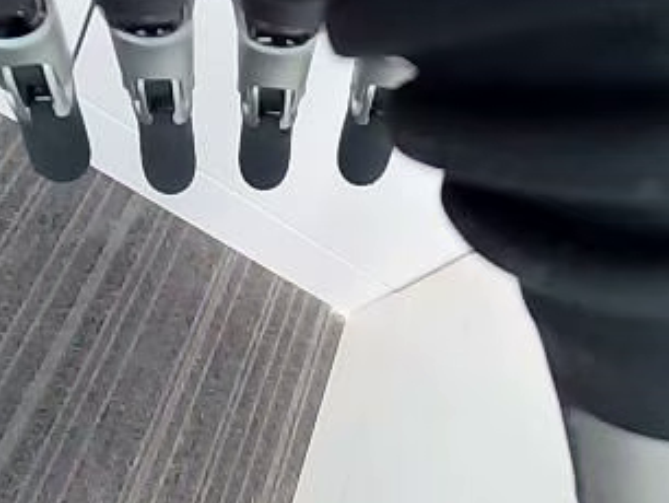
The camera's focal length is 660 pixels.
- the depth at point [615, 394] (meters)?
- About 0.073 m.
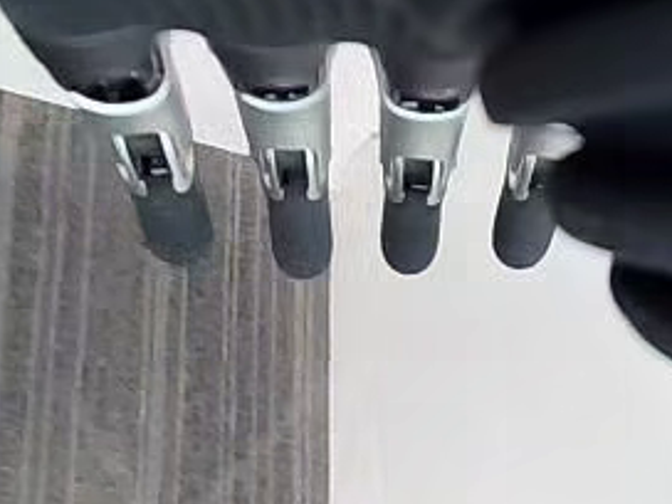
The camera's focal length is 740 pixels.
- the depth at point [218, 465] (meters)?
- About 0.662 m.
